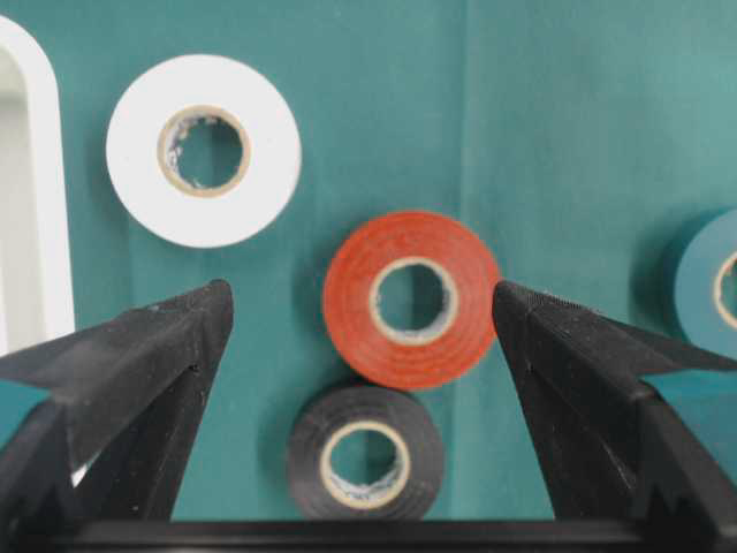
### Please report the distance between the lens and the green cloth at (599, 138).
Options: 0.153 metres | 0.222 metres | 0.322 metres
0.322 metres

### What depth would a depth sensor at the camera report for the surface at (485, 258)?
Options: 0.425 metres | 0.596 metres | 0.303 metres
0.303 metres

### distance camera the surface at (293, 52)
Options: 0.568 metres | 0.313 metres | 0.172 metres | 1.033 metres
0.313 metres

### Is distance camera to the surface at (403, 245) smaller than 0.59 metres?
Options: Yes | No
Yes

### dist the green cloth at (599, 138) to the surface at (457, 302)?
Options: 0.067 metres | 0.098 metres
0.098 metres

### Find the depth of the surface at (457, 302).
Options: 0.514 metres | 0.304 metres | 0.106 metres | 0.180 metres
0.304 metres

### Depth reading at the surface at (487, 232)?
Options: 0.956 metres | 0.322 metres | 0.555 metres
0.322 metres

